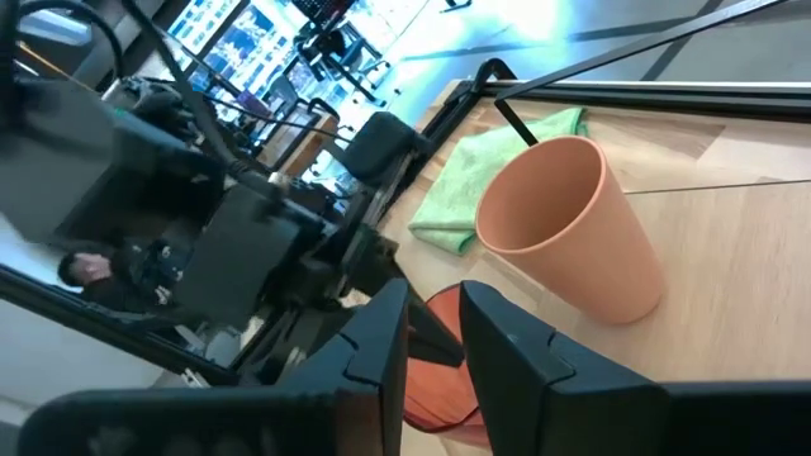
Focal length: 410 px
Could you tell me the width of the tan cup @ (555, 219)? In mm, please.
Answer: 69mm.
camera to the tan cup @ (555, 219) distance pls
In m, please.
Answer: 0.292m.
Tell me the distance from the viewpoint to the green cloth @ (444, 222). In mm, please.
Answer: 580mm.
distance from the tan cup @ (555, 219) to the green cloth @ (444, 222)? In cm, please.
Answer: 29.2cm.
